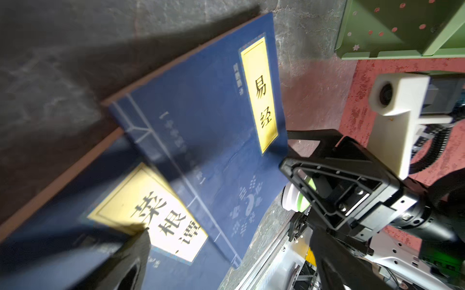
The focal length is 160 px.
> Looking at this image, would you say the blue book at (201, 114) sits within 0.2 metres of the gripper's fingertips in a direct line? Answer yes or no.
Yes
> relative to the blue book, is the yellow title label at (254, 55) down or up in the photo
up
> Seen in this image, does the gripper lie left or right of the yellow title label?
left
